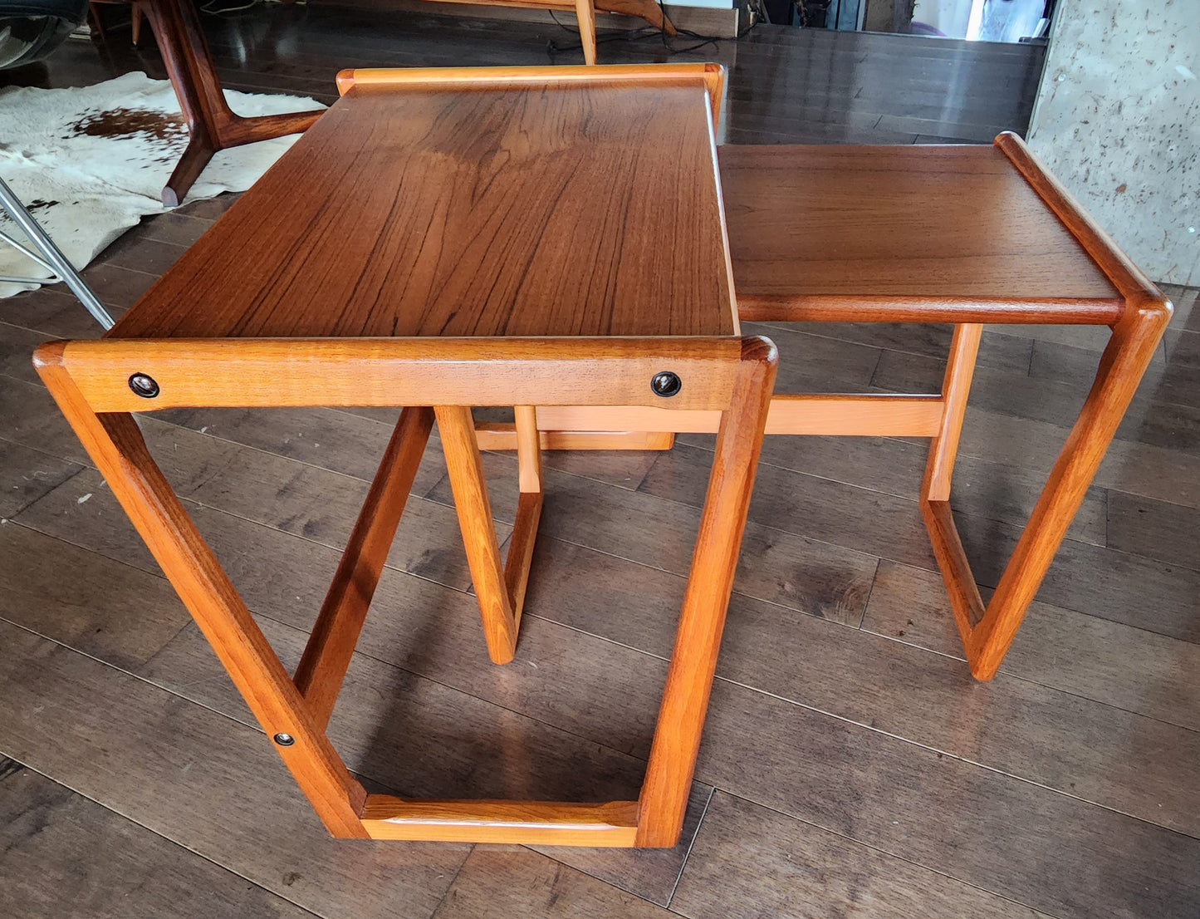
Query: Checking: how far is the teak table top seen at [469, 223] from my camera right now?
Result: I'd say 75.2 centimetres.
